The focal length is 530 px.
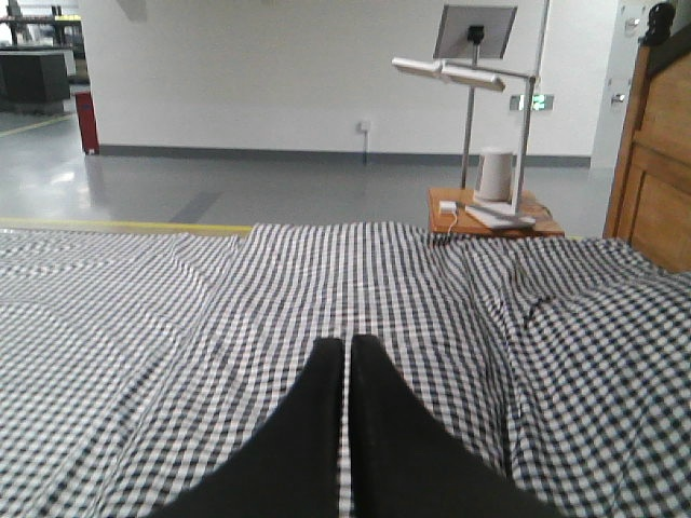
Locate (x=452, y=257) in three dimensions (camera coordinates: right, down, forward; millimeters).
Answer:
(271, 31, 1326)

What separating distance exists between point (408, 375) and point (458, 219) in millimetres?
938

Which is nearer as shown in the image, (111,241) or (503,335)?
(503,335)

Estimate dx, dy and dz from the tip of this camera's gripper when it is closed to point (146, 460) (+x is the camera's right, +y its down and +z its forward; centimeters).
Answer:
(-23.3, 22.4, 51.7)

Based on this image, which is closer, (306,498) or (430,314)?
(306,498)

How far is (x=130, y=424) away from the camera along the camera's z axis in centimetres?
80.5

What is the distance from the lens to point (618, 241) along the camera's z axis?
1.429 metres

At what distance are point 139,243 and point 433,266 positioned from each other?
82.4 centimetres

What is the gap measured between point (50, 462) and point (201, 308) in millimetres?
454

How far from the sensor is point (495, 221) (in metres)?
1.653

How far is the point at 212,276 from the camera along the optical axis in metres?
1.297

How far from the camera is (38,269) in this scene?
4.395ft

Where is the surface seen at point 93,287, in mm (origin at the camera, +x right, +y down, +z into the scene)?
(-578, 98, 1246)

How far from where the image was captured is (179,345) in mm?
1012

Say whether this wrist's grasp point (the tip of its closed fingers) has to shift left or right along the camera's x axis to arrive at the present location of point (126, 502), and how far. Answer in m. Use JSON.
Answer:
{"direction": "left", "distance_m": 0.233}

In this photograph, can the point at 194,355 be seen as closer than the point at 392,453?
No

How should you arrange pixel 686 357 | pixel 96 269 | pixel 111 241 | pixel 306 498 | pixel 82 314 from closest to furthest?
pixel 306 498 → pixel 686 357 → pixel 82 314 → pixel 96 269 → pixel 111 241

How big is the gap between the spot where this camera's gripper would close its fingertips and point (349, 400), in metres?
0.010

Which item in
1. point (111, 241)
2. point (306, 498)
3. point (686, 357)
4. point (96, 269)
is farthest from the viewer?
point (111, 241)

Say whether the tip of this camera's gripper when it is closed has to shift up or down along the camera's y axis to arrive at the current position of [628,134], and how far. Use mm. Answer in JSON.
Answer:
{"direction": "up", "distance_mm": 332}

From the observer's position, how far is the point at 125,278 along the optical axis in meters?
1.290

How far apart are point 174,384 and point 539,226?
1222 mm

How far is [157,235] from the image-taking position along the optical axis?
5.157 ft

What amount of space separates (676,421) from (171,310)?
0.915m

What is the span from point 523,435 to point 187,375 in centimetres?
49.0

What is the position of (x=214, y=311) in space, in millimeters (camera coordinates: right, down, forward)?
(-242, 125, 1004)

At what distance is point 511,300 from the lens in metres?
1.055
